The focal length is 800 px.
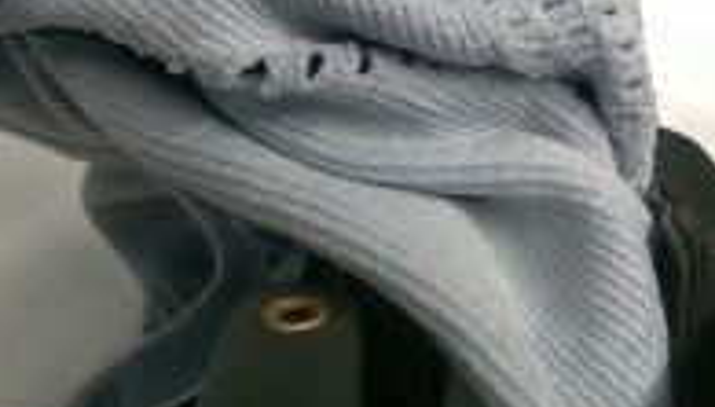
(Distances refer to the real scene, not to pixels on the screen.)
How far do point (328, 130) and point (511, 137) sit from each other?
0.018m

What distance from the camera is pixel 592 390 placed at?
0.076 metres

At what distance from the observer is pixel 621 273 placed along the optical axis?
0.077 m

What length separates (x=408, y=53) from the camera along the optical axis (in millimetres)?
78

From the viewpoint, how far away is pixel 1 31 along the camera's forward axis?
0.249 feet

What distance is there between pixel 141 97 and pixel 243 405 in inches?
1.27

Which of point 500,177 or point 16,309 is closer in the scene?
point 500,177

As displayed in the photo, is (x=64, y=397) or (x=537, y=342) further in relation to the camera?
(x=64, y=397)

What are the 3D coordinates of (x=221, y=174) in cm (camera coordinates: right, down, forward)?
(-1.2, -0.3, 7.7)

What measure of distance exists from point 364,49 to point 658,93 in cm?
28.8

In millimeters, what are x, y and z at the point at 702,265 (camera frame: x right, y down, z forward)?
(34, 6, 76)

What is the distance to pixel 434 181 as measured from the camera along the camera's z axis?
79 millimetres

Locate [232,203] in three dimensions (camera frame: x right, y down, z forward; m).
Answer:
(-0.012, 0.000, 0.078)

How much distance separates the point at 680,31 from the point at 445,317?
34.0 centimetres

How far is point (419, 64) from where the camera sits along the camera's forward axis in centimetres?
7.8

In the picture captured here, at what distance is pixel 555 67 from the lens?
3.07 inches

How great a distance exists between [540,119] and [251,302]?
3.4cm

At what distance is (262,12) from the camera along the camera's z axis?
0.245ft

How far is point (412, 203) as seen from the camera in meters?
0.079

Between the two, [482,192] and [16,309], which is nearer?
[482,192]
